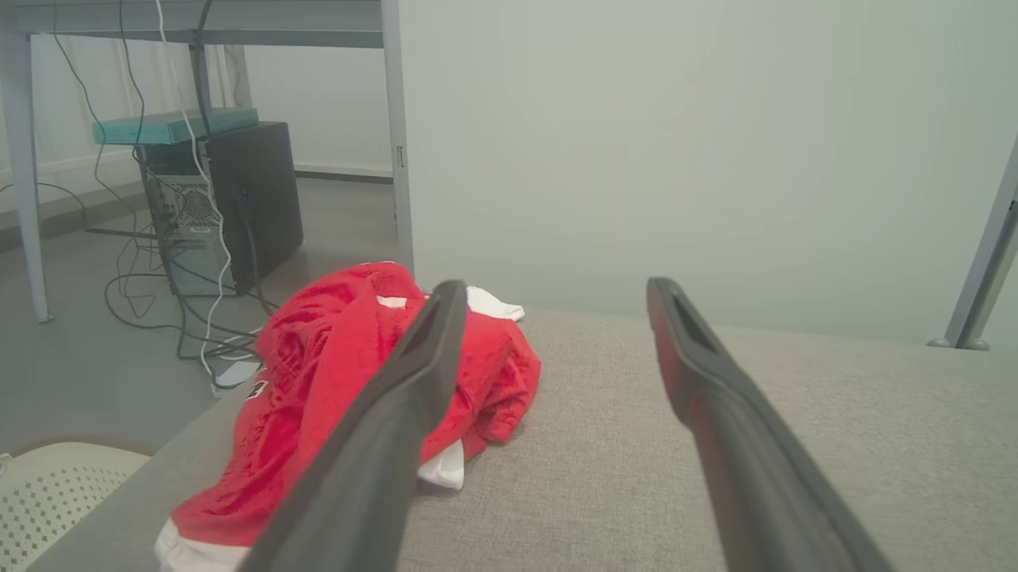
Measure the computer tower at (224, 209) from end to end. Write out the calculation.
Actual span ≈ 42.7 cm
Edge pixels: (211, 136), (241, 293)
Span in the image = √((241 − 211)² + (293 − 136)²) = 160 px
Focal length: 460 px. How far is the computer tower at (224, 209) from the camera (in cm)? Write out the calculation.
Distance from the camera = focal length × actual span ÷ span in the image = 460 × 42.7 ÷ 160 = 122.8 cm
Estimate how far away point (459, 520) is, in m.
0.252
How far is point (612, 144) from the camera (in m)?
0.706
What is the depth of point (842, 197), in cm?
69.5
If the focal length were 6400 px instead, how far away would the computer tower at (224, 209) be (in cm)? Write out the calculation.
Distance from the camera = focal length × actual span ÷ span in the image = 6400 × 42.7 ÷ 160 = 1708.0 cm
